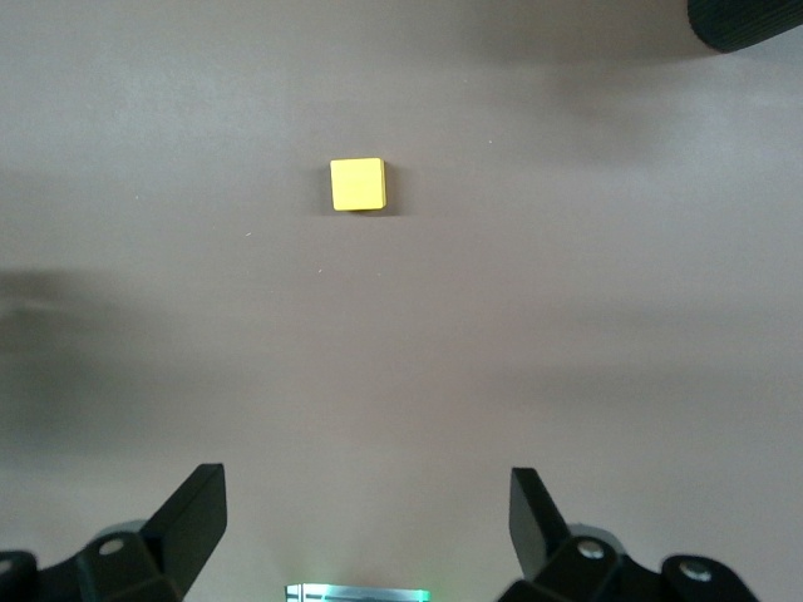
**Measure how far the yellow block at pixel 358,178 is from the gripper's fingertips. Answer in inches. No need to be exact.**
14 inches.

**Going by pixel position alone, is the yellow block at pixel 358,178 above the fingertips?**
Yes.

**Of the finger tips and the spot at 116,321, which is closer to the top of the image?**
The spot at 116,321.

